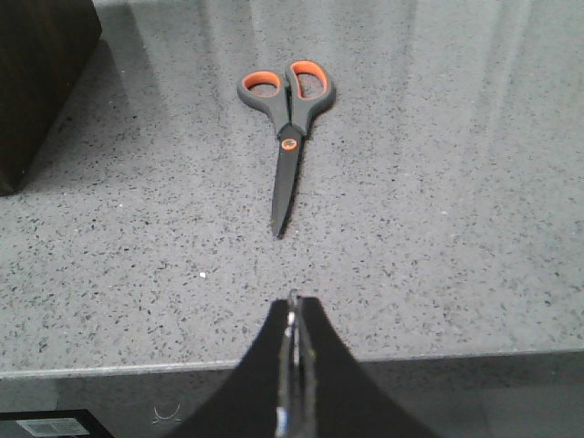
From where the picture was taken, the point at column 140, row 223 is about 27.9 centimetres away.
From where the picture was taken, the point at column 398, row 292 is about 23.1 centimetres away.
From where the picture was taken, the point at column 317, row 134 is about 33.4 centimetres away.
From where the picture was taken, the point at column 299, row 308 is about 10.6 centimetres away.
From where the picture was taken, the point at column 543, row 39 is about 41.9 centimetres away.
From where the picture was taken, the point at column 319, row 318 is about 10.1 centimetres away.
